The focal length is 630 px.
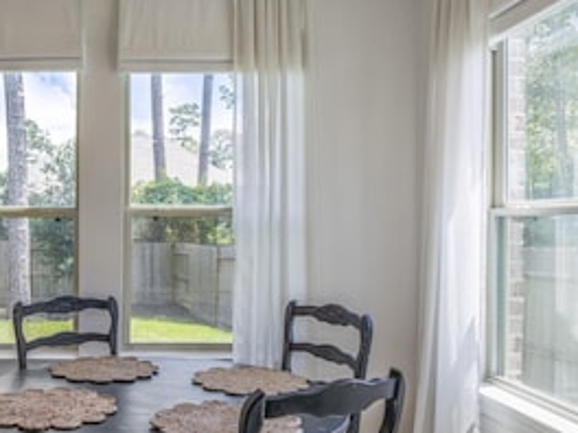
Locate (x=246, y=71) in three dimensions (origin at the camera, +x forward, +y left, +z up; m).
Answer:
(3.21, 0.23, 0.73)

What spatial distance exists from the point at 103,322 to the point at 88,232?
473 millimetres

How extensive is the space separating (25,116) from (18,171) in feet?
0.96

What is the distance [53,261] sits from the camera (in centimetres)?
316

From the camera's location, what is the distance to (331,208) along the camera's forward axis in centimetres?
345

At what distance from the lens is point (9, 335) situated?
3.10 m

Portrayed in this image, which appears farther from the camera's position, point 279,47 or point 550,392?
point 279,47

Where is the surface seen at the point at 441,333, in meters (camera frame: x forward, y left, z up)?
(2.99, -0.62, -0.51)

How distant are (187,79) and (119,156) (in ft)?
1.78

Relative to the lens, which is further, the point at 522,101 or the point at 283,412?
the point at 522,101

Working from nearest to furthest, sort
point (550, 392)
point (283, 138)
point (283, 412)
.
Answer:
point (283, 412)
point (550, 392)
point (283, 138)

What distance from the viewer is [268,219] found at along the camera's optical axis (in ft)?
10.5

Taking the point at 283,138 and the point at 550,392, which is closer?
the point at 550,392

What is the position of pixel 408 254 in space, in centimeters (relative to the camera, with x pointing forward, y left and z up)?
(353, -57, -20)

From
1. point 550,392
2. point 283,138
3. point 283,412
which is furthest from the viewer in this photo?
point 283,138

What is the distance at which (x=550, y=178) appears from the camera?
9.06 ft

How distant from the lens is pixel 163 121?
3.29m

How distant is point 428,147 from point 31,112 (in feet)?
6.43

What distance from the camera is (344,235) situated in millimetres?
3463

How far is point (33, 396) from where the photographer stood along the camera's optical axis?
1.86m

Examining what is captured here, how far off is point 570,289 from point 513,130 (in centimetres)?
73

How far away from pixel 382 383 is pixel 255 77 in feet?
6.65

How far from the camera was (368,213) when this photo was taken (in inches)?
137
